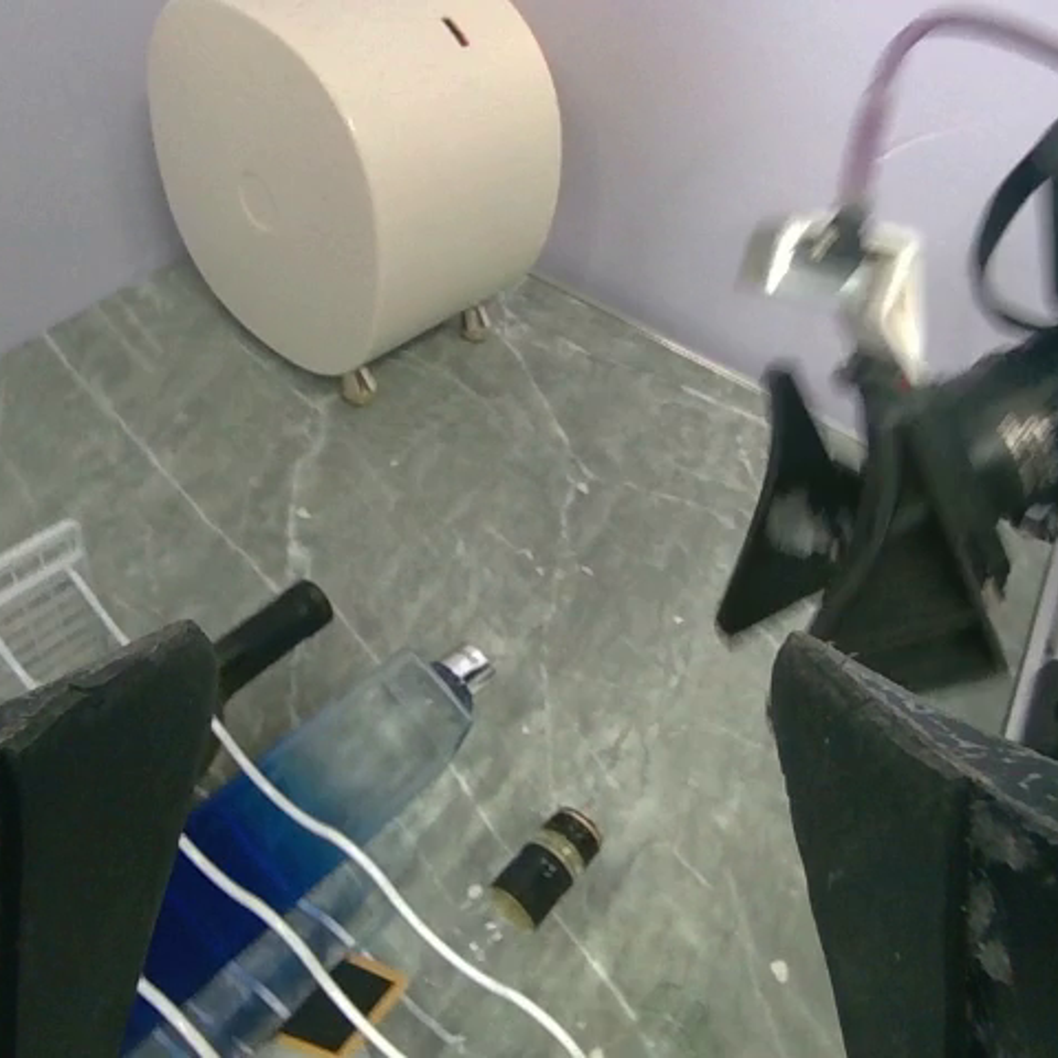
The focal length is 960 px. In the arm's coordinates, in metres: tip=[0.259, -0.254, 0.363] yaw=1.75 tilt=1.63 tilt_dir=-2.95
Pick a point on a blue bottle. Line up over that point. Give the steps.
Blue bottle: at (347, 761)
Going straight down, the gripper lands: below the picture
Gap right in the picture ~ -0.033 m
Gap up in the picture ~ 0.133 m
Picture right, in the arm's axes = (cos(yaw), sin(yaw)) = (cos(1.75), sin(1.75)) = (-0.178, 0.984)
Picture up, in the arm's axes = (-sin(yaw), cos(yaw)) = (-0.984, -0.178)
Move = gap right * picture right + gap up * picture up = -0.033 * (-0.178, 0.984) + 0.133 * (-0.984, -0.178) = (-0.125, -0.056) m
Goal = tip + move = (0.259, -0.254) + (-0.125, -0.056) = (0.134, -0.310) m
Distance to move = sqrt((-0.125)**2 + (-0.056)**2) = 0.137 m
Lined up to begin with (within 0.02 m)? 0.137 >= 0.02, so no
